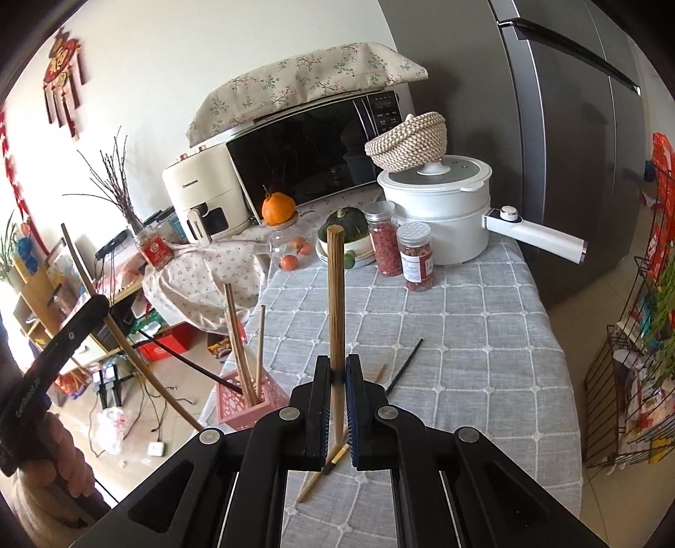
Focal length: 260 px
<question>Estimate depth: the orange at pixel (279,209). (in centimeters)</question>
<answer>54cm</answer>
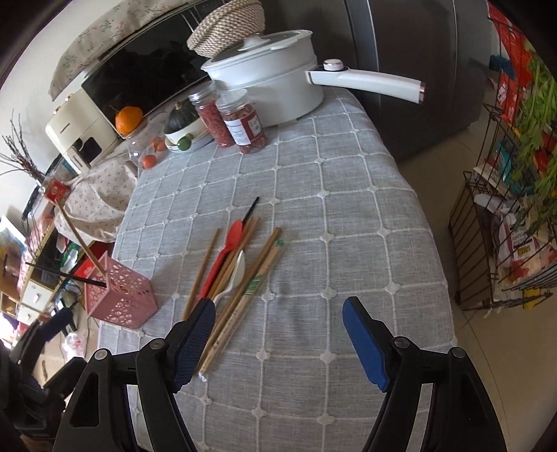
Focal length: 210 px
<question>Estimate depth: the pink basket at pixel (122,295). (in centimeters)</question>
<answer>22cm</answer>
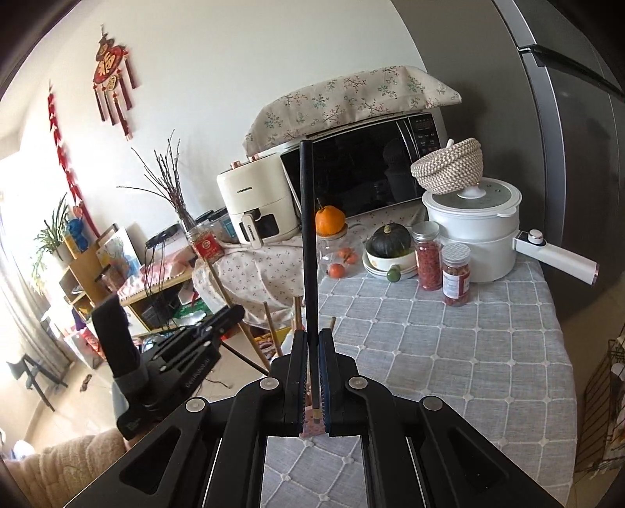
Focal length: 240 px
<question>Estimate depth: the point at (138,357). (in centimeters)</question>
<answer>14cm</answer>
